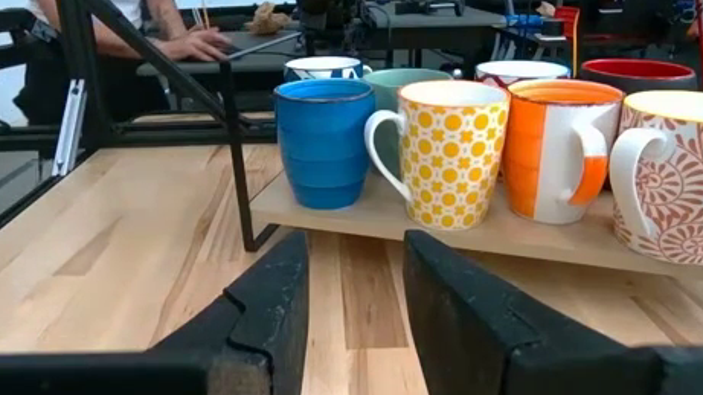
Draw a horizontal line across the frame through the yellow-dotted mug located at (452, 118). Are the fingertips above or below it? below
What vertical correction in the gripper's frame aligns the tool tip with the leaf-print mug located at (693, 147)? 4.0 cm down
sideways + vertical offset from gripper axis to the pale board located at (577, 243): 18.8 cm to the right / 13.1 cm down
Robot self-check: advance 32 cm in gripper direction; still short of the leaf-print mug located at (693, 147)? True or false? false
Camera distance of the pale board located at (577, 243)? about 37.4 cm
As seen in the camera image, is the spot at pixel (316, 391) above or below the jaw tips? below
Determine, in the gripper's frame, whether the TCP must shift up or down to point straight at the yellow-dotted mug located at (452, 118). down
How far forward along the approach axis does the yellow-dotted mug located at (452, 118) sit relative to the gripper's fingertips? about 24.6 cm
